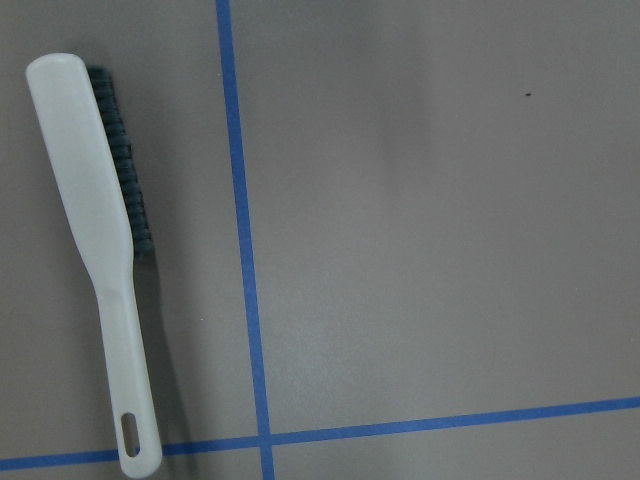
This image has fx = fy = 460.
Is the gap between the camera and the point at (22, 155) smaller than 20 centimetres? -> no
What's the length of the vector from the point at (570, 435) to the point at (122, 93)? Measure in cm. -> 46.5
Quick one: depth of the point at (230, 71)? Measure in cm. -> 35.0
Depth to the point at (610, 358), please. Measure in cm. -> 39.4
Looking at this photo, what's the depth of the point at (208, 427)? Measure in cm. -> 38.5
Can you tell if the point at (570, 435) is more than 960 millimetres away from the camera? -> no
